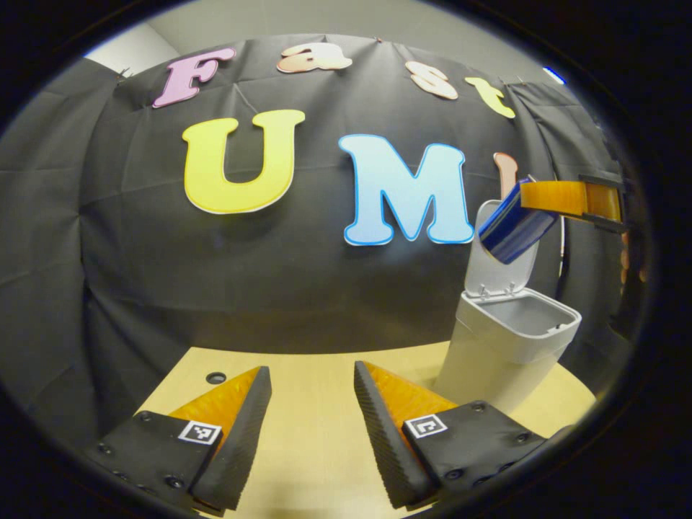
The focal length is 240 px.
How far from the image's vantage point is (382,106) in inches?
17.92

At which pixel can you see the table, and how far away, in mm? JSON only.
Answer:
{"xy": [320, 404], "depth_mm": 400}

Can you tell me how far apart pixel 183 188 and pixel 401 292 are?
2.005 feet

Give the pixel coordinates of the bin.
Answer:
[511, 346]

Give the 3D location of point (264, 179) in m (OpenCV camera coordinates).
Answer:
(-0.170, -0.199, 0.450)

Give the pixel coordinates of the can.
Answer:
(515, 227)

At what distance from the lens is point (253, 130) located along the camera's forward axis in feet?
1.41

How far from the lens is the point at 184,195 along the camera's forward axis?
431 millimetres

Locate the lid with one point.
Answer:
(497,267)

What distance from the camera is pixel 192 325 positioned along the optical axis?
50.0cm

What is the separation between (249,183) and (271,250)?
180 mm

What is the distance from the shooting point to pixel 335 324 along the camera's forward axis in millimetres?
551

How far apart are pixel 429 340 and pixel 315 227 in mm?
476

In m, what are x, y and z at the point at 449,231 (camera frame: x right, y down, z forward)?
(0.258, -0.077, 0.526)

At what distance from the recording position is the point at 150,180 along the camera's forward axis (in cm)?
40.2

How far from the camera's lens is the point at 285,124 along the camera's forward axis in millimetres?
434

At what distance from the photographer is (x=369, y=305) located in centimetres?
55.2

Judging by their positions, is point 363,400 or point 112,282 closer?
point 363,400

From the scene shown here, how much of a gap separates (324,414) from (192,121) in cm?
84.5
